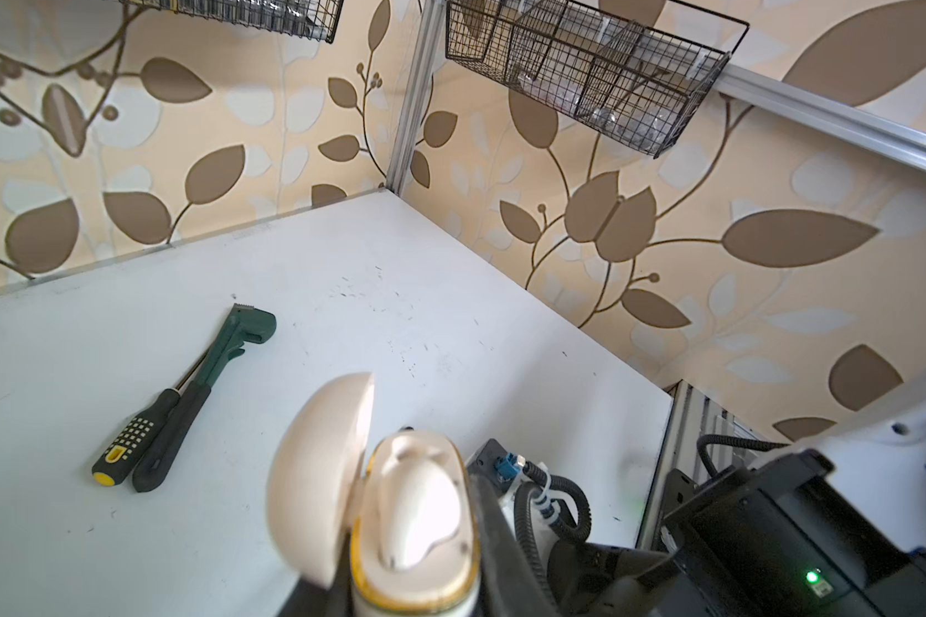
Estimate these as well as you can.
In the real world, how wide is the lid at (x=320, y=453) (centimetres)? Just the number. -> 1.6
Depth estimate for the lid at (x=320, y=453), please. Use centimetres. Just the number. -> 6.9
